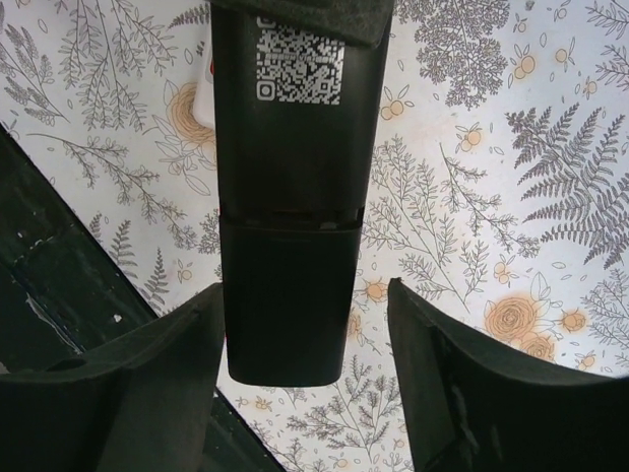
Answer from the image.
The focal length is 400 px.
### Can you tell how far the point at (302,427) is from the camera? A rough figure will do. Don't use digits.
Thirty-four centimetres

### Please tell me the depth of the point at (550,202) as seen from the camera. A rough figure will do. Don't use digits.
Thirty centimetres

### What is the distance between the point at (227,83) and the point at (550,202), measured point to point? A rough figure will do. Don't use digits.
Twenty-nine centimetres

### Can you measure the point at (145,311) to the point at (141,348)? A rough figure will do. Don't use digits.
Twenty-four centimetres

